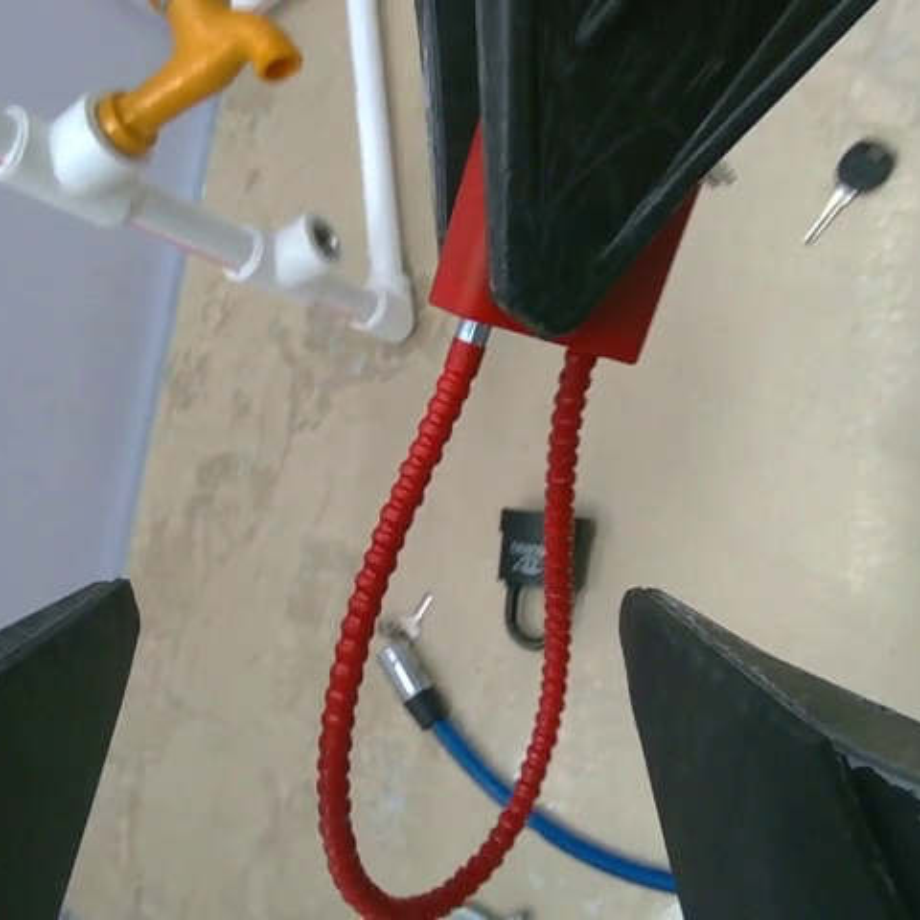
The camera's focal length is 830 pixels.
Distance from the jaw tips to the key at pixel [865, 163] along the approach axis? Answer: 35.2 cm
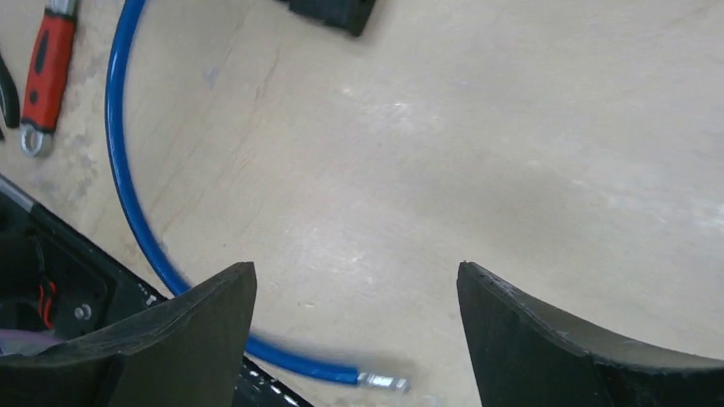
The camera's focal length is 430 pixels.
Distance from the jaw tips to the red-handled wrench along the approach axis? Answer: 27.4 cm
